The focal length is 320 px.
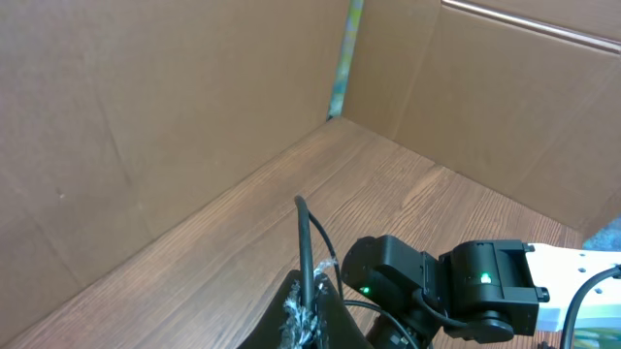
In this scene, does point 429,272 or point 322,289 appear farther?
point 429,272

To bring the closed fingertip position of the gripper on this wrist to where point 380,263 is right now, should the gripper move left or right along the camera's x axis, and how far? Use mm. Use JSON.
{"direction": "right", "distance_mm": 67}

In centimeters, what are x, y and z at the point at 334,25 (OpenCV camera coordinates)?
(6.3, -41.4, 86.9)

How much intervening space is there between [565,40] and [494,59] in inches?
5.42

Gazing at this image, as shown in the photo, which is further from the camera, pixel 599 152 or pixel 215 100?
pixel 599 152

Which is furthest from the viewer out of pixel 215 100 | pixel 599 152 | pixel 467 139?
pixel 467 139

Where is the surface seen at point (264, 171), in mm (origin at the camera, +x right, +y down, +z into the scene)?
(-134, -11, 901)

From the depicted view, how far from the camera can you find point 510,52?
744 mm

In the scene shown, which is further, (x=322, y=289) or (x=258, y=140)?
(x=258, y=140)

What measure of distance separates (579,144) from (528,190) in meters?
0.180

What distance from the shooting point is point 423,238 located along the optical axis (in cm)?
78.4

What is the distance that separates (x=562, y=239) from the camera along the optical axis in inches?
32.74

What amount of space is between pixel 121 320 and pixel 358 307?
44.5cm

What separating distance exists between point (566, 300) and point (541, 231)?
725 millimetres

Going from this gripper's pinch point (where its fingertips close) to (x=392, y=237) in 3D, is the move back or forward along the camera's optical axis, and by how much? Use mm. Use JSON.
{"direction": "forward", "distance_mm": 225}

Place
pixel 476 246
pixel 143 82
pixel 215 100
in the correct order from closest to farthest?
pixel 476 246, pixel 143 82, pixel 215 100

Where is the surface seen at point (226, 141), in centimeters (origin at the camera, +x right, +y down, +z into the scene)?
(-19.8, -7.9, 73.4)

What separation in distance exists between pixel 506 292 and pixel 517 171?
74.9 centimetres

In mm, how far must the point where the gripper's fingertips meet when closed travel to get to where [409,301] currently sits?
259

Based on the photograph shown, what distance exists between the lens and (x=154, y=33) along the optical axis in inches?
18.55

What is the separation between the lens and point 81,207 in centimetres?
51.5

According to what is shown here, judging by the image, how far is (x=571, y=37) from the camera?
666mm

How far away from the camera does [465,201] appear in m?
0.900

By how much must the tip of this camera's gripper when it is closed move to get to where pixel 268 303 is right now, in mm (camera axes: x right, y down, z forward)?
(-84, 221, 526)

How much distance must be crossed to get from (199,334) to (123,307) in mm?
155

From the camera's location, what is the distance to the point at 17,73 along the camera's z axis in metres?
0.364

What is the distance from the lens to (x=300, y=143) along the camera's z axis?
1.012 metres
